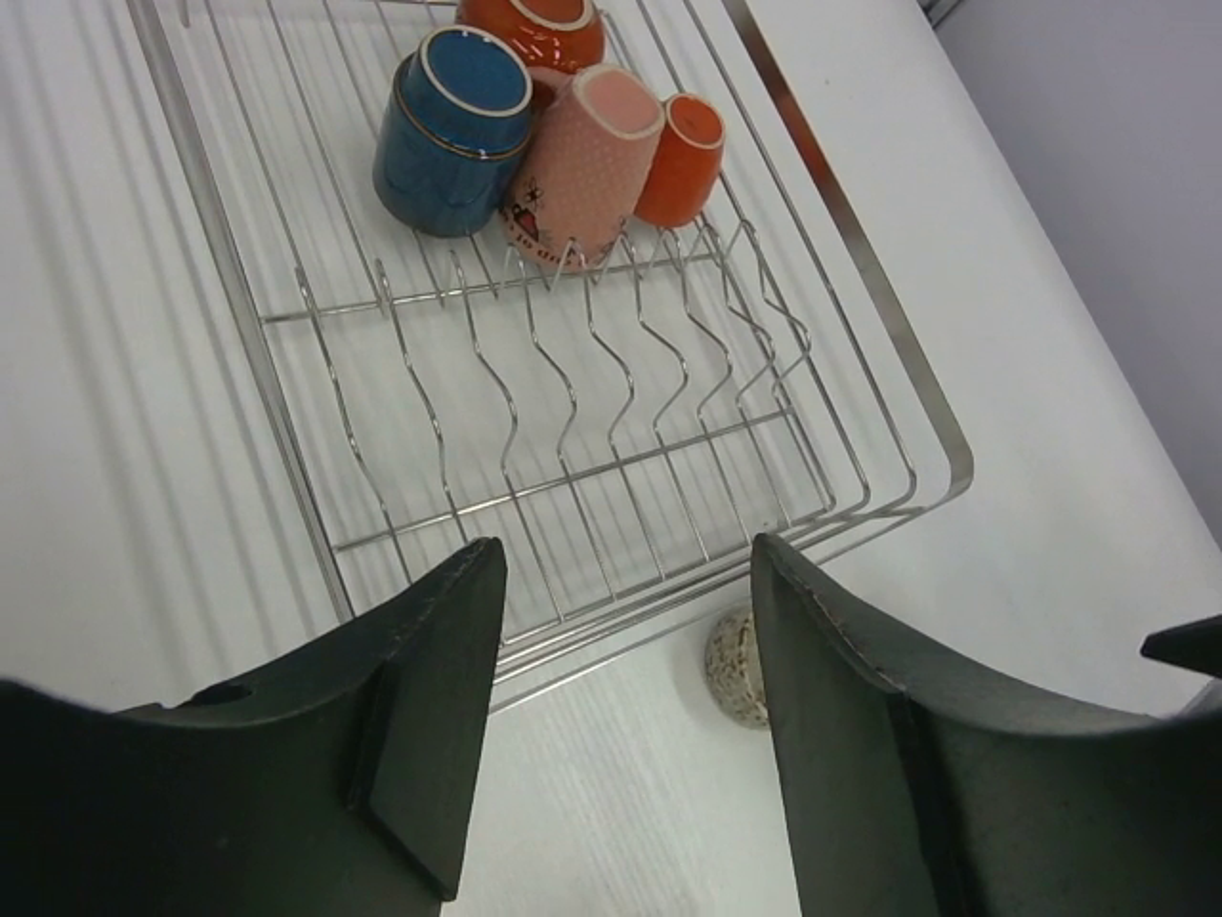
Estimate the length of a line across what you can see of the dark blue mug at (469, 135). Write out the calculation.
Physical size: about 6.2 cm
Edges: (386, 114), (523, 149)
Size in pixels = sqrt((523 - 386)^2 + (149 - 114)^2) = 141 px
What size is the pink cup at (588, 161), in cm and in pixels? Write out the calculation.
Physical size: about 10.2 cm
Edges: (542, 262), (629, 73)
Size in pixels = sqrt((629 - 542)^2 + (262 - 73)^2) = 208 px
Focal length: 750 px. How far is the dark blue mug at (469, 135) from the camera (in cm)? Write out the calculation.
Depth = focal length * physical size / size in pixels = 750 * 6.2 / 141 = 33.0 cm
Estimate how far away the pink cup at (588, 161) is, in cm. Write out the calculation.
Depth = focal length * physical size / size in pixels = 750 * 10.2 / 208 = 36.8 cm
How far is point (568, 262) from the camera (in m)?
0.403
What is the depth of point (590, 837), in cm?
34.2
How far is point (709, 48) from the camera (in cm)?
56.8
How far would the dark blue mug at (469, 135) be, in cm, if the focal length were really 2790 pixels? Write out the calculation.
Depth = focal length * physical size / size in pixels = 2790 * 6.2 / 141 = 122.7 cm
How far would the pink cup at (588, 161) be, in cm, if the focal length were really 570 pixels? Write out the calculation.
Depth = focal length * physical size / size in pixels = 570 * 10.2 / 208 = 28.0 cm
